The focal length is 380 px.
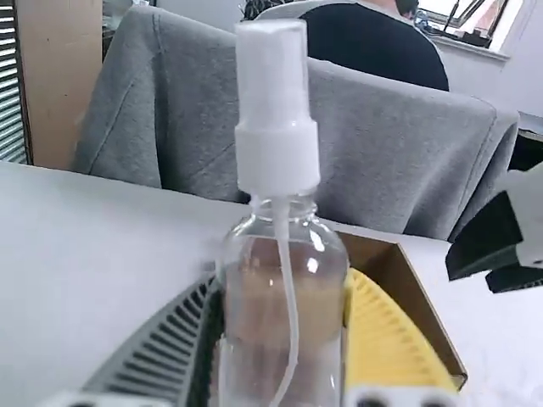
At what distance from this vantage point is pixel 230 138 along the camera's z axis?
0.416 m

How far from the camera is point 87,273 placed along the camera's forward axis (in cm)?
31.3

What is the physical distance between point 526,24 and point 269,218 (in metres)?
2.109

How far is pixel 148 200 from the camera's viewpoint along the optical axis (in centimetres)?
42.2

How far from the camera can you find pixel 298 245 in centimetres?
10.6

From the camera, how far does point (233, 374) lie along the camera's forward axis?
4.53 inches

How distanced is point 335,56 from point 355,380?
0.604 meters

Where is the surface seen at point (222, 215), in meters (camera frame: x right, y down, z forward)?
(-0.057, 0.014, 0.433)

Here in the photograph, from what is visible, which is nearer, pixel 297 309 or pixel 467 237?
pixel 297 309

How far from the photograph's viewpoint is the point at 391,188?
447 mm

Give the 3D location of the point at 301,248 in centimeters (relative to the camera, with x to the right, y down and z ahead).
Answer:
(0.8, 1.3, 10.6)

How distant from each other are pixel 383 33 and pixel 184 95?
1.307ft

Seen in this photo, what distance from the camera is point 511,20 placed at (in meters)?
1.759

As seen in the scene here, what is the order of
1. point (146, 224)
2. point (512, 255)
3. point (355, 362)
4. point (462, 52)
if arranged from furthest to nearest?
point (462, 52) → point (146, 224) → point (512, 255) → point (355, 362)

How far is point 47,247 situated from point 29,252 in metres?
0.014

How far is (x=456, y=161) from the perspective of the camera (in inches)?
17.25

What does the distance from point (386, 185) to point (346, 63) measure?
26.6 cm

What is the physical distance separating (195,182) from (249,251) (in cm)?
35.6

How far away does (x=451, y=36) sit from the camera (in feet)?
6.161

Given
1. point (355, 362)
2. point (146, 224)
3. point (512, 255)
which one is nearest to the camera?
point (355, 362)

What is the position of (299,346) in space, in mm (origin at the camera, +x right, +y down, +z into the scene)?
(8, 40, 107)

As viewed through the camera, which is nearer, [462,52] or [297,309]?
[297,309]
